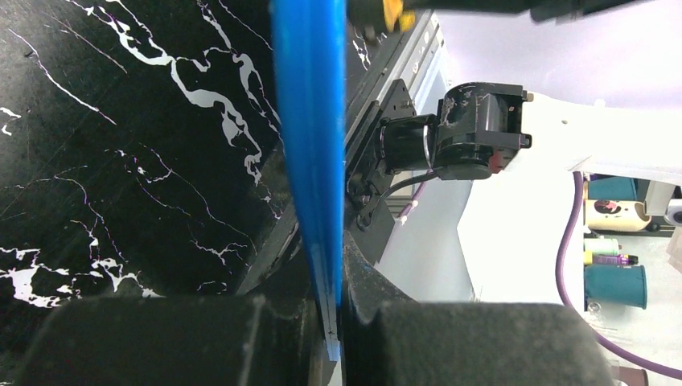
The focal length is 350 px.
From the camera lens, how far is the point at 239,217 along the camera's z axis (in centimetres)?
24.9

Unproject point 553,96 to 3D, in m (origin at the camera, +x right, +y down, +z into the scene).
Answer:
(0.380, -0.174, 0.597)

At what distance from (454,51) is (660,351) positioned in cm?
233.3

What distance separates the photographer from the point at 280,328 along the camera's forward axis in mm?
42

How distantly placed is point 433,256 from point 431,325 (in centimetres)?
55.8

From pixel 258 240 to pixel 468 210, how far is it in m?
0.545

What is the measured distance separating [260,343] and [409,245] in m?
0.464

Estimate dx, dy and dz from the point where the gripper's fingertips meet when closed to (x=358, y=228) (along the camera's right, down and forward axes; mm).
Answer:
(27, 17, 219)

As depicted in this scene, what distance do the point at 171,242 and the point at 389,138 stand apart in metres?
0.262

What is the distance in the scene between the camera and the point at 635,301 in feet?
6.650

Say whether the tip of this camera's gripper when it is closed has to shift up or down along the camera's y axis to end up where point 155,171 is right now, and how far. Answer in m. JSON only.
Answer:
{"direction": "up", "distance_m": 0.032}

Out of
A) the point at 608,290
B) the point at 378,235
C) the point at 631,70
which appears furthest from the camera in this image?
the point at 608,290

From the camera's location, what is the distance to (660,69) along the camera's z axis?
1.656 ft

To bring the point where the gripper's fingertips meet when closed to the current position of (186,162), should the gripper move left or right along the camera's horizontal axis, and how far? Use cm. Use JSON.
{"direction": "left", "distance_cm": 9.1}

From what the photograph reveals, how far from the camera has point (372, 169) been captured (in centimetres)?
39.2

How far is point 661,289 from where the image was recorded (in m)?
2.096

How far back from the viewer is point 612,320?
208.4 cm

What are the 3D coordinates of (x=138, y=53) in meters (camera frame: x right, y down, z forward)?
(-0.110, -0.081, 0.194)

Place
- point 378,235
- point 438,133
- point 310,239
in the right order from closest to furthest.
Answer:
1. point 310,239
2. point 438,133
3. point 378,235

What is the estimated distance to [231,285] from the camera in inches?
9.58

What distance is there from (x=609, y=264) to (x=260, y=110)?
2.696 metres

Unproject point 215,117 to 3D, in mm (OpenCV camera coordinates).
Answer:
(-81, -54, 234)

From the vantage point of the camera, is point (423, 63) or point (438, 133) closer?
point (438, 133)

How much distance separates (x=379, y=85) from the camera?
0.427 meters

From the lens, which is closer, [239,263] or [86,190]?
[86,190]

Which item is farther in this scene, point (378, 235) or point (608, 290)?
point (608, 290)

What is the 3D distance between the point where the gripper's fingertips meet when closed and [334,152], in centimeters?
10.2
